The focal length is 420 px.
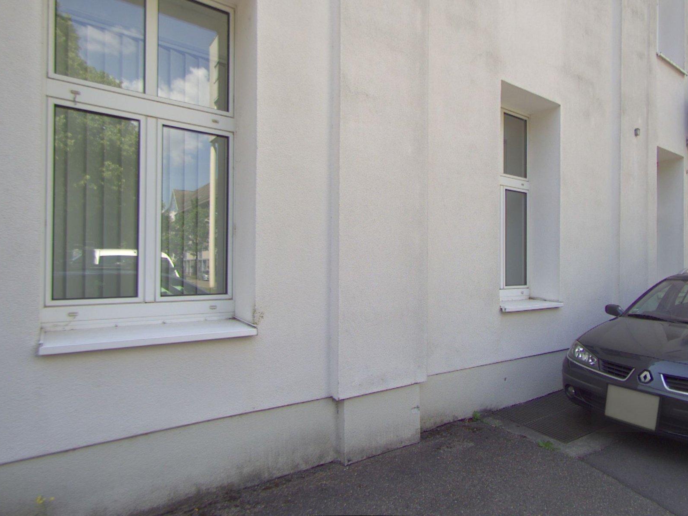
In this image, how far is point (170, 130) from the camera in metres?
3.11

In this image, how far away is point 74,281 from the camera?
3.06 meters

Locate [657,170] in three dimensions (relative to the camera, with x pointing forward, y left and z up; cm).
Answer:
(736, -562, 151)

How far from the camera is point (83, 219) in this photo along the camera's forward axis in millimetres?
3076

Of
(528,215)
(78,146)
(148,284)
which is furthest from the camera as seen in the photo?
(528,215)

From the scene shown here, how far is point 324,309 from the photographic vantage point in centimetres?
315

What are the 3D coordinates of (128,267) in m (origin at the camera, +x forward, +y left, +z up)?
(2.79, 1.38, -0.06)

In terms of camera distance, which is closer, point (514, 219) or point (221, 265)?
point (221, 265)

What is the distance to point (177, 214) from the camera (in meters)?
3.48

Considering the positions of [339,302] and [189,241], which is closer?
[339,302]

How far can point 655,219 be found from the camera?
24.2 feet

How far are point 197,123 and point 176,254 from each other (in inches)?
39.4

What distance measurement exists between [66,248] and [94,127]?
2.83ft

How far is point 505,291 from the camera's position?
5005 millimetres

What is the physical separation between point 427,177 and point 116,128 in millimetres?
2490

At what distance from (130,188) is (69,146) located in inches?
26.9

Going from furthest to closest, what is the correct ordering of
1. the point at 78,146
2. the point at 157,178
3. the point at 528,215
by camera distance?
the point at 528,215 > the point at 157,178 > the point at 78,146

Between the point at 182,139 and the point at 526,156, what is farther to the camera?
the point at 526,156

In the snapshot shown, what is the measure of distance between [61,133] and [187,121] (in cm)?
87

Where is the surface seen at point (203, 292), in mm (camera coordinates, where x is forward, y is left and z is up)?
(3544, 1152, -272)

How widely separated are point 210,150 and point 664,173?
7.76m

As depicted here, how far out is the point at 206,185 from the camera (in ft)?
11.9

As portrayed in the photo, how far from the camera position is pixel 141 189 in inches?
112
